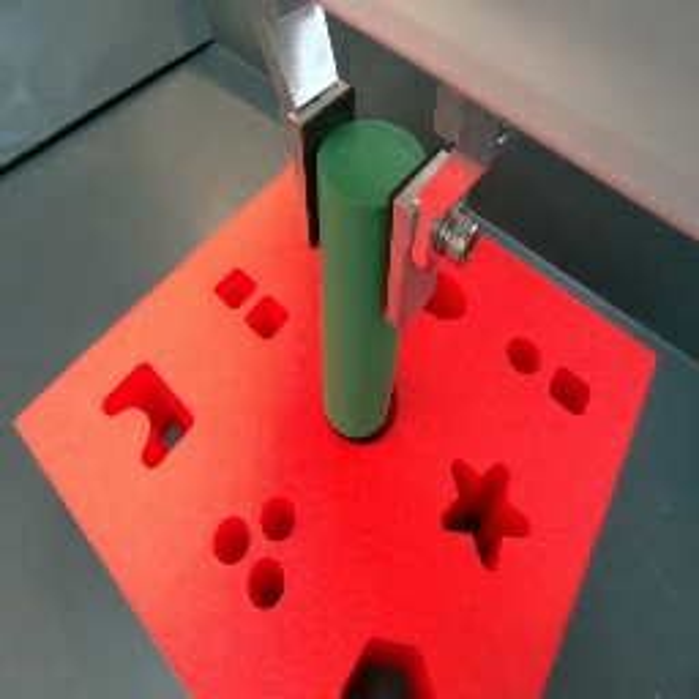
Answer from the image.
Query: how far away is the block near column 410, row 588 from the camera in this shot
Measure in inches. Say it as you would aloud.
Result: Seven inches.
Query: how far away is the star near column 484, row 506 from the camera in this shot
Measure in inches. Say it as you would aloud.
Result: Eight inches.
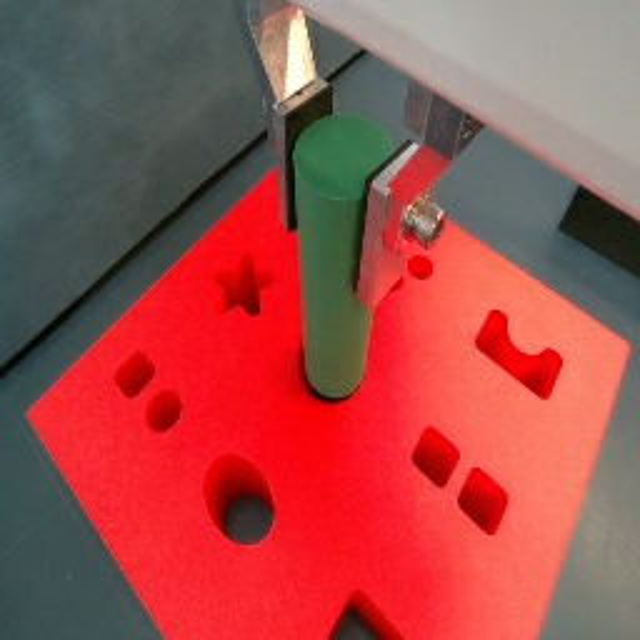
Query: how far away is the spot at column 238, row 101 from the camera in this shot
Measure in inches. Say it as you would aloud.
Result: Fourteen inches.
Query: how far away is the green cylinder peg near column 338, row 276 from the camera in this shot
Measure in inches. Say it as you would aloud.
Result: Five inches.
